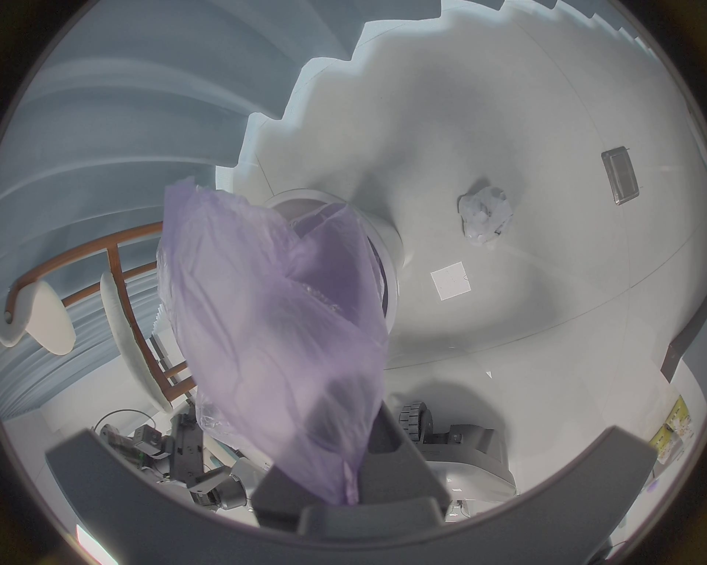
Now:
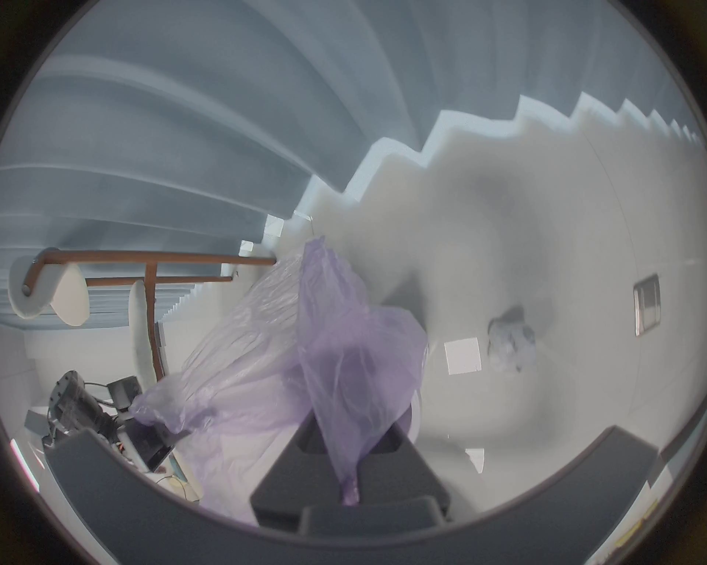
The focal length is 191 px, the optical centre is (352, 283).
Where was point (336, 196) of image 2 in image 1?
[276, 123]
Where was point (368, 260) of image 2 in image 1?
[321, 174]
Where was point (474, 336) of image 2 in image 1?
[446, 219]
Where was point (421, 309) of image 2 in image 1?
[384, 204]
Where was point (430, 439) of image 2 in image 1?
[430, 343]
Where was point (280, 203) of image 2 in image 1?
[222, 148]
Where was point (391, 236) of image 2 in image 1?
[338, 143]
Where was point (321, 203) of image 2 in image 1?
[264, 138]
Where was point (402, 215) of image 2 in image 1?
[345, 121]
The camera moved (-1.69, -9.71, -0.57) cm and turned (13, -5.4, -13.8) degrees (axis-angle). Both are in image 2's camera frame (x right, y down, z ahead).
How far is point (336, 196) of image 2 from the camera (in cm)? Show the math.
Match in image 1: (276, 123)
Lens distortion: too large to triangulate
Depth by eye ≈ 46.1 cm
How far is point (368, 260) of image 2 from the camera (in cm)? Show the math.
Match in image 1: (321, 174)
Lens distortion: too large to triangulate
Depth by eye ≈ 42.6 cm
